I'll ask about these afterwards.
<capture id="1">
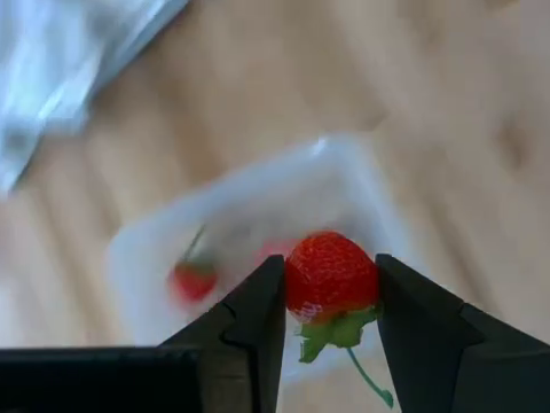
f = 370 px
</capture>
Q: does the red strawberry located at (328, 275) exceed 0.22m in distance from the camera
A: no
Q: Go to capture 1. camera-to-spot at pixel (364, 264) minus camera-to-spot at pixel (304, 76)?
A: about -0.188m
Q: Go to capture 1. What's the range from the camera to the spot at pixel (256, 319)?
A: about 0.068m
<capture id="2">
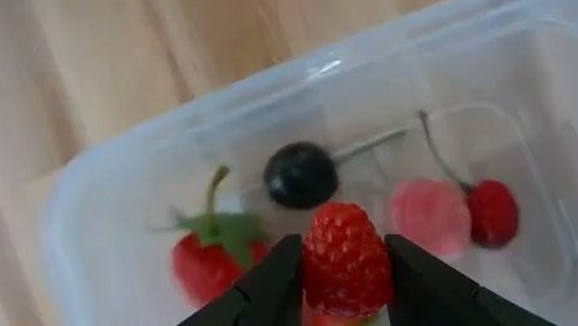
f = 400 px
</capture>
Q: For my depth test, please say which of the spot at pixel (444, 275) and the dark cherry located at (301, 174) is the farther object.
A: the dark cherry located at (301, 174)
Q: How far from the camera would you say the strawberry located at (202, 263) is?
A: about 0.140m
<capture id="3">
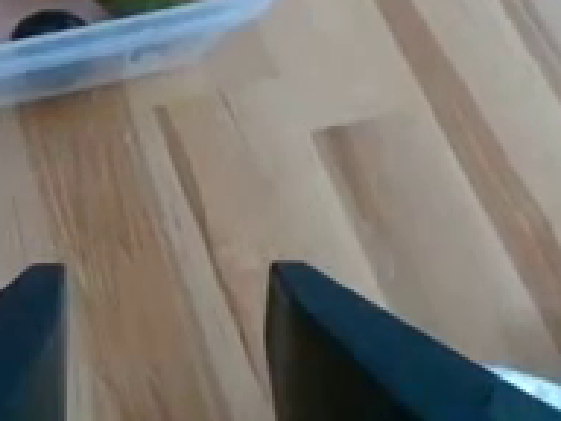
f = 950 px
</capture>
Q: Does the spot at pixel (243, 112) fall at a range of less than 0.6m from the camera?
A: yes
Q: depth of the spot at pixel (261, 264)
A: about 0.294m
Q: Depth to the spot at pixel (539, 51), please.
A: about 0.356m
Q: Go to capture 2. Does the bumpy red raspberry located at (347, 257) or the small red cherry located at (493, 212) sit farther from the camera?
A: the small red cherry
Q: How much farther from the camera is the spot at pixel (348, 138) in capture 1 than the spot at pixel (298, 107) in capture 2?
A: 0.114m
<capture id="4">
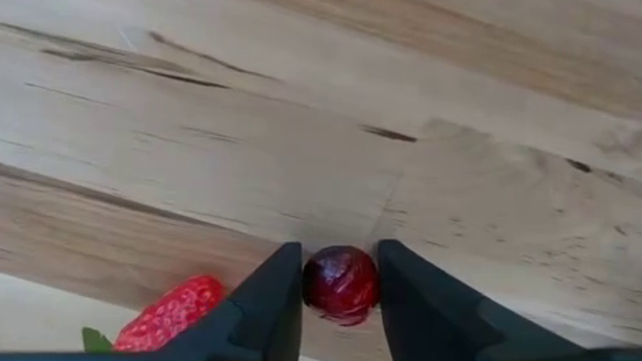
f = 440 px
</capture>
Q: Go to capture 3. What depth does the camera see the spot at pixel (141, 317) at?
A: about 0.278m
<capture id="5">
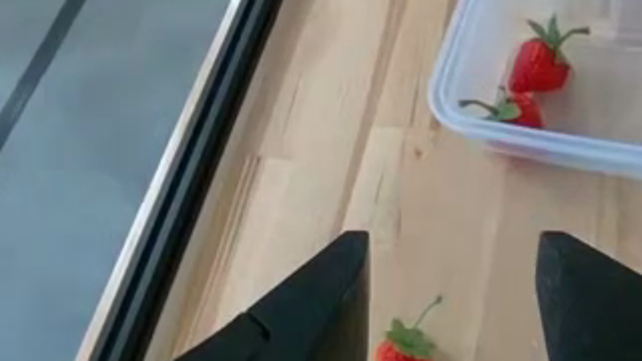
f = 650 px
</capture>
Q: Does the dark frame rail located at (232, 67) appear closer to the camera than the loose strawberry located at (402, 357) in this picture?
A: no
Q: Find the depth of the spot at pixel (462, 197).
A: about 0.357m
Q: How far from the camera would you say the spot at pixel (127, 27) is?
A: about 1.918m
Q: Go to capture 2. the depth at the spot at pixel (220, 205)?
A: about 0.160m
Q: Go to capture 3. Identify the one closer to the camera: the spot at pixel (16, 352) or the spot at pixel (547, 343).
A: the spot at pixel (16, 352)
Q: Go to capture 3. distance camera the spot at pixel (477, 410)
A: about 0.075m
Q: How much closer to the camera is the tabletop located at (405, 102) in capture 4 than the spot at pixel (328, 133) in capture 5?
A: 0.324m
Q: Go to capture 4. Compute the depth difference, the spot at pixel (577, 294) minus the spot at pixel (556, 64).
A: about 0.029m
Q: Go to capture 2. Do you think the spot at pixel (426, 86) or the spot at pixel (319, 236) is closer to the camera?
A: the spot at pixel (319, 236)
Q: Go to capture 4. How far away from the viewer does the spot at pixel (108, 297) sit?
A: about 0.126m
